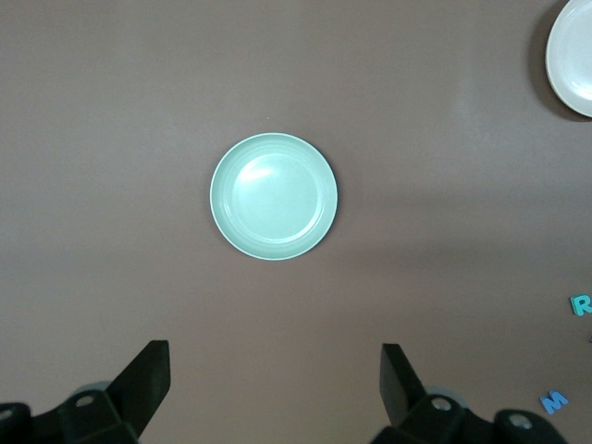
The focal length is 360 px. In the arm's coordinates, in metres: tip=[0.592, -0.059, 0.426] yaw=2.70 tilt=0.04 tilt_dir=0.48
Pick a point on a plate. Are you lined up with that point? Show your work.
Plate: at (274, 187)
Where the gripper would land: (299, 232)
Offset right in the image ≈ -0.040 m
Offset up in the image ≈ 0.075 m
Image right, in the arm's axes = (cos(yaw), sin(yaw)) = (cos(2.70), sin(2.70)) = (-0.904, 0.427)
Image up, in the arm's axes = (-sin(yaw), cos(yaw)) = (-0.427, -0.904)
Move = offset right × image right + offset up × image up = -0.040 × (-0.904, 0.427) + 0.075 × (-0.427, -0.904) = (0.004, -0.085) m
New position = tip + move = (0.592, -0.059) + (0.004, -0.085) = (0.596, -0.144) m
Distance to move = √(0.004² + (-0.085)²) = 0.085 m
Lined up (within 0.02 m)? 0.085 ≥ 0.02, so no
